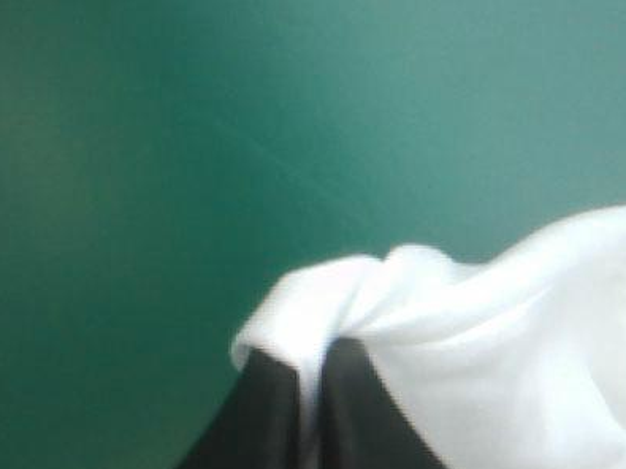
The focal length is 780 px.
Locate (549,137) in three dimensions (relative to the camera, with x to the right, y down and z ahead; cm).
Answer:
(8.7, -3.6, 28.8)

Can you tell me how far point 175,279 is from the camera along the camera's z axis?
310 mm

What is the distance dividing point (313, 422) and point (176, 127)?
0.739ft

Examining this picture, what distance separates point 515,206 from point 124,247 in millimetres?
154

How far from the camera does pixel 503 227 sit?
11.36 inches

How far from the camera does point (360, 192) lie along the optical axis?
301 mm

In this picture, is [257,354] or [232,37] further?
[232,37]

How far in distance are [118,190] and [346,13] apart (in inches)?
4.65

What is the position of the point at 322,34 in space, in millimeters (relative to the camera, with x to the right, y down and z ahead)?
(4, -81, 313)

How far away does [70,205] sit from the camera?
0.324 meters

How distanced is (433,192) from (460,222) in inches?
0.60

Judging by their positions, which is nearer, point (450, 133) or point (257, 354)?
point (257, 354)

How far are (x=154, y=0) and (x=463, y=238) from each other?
0.541 ft

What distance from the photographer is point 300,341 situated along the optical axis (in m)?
0.113

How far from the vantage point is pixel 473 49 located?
0.300 meters

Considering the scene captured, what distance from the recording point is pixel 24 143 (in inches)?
13.09

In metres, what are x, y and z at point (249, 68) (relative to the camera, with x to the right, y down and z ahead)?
(-0.026, -0.068, 0.317)

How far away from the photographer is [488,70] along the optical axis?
298 mm

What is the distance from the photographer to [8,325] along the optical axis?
32.1cm

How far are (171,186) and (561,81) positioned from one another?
0.514 feet
